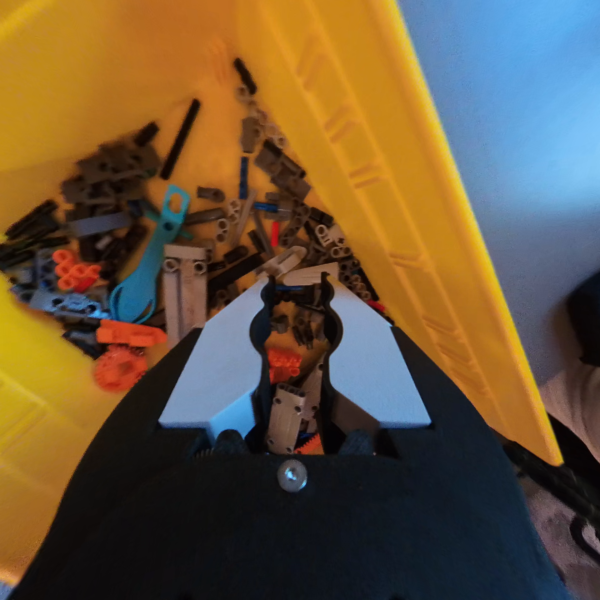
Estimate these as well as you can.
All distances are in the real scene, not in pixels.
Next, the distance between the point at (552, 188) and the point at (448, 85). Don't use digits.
twelve centimetres
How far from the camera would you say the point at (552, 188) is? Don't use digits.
twenty centimetres
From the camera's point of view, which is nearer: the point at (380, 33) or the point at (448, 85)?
the point at (380, 33)
